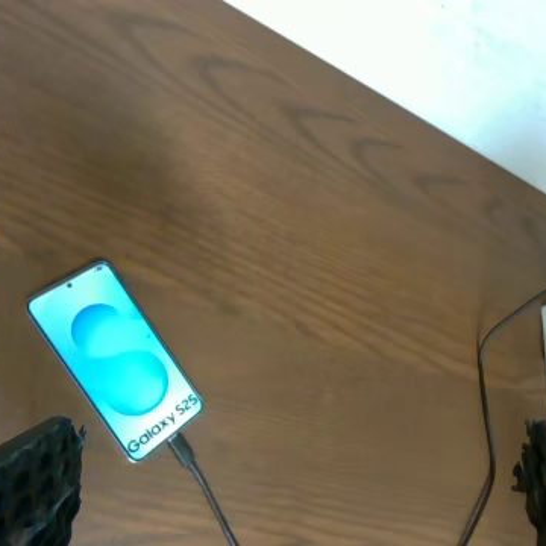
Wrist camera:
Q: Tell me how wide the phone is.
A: approx. 67 mm
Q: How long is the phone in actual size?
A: approx. 146 mm
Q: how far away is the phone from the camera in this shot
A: approx. 377 mm
